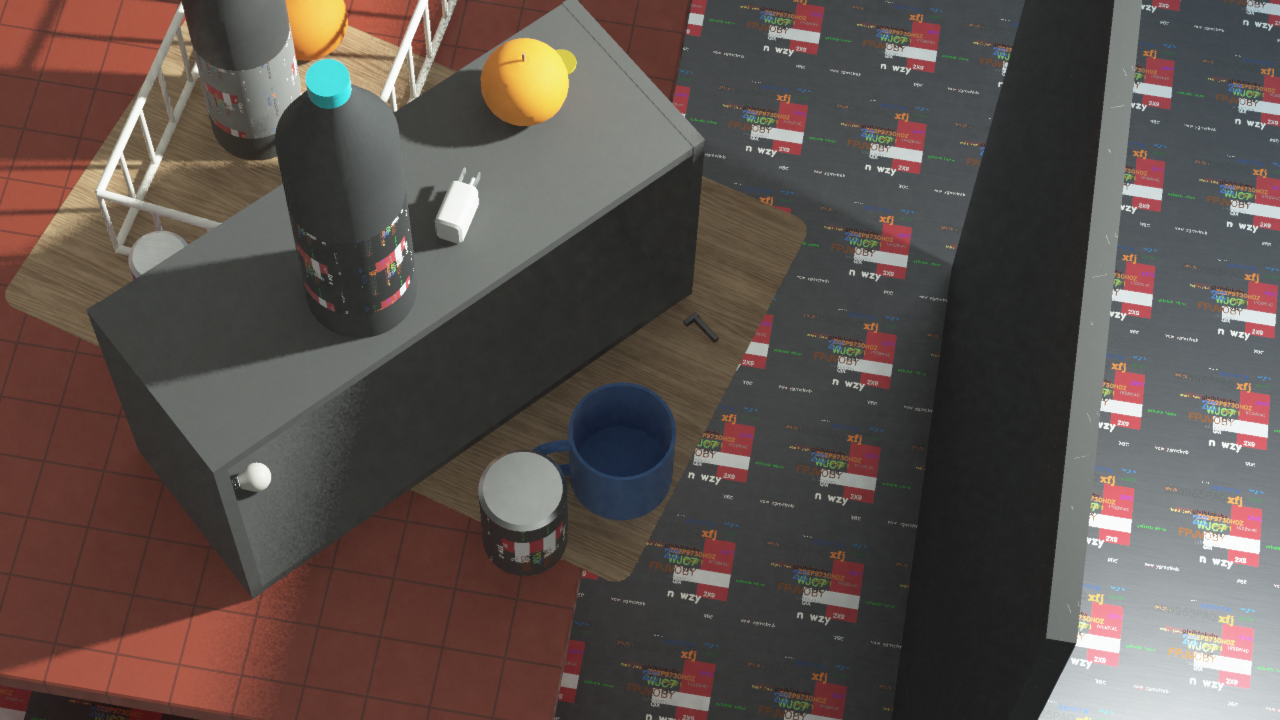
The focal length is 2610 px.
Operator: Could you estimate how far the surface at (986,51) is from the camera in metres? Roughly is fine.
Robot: about 3.5 metres
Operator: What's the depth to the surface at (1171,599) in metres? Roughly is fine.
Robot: about 3.2 metres
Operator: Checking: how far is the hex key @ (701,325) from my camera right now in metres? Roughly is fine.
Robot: about 2.4 metres
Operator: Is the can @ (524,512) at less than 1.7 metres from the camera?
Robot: no
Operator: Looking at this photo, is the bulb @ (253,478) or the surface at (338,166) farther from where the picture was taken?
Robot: the bulb @ (253,478)
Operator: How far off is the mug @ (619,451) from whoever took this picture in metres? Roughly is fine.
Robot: about 2.3 metres
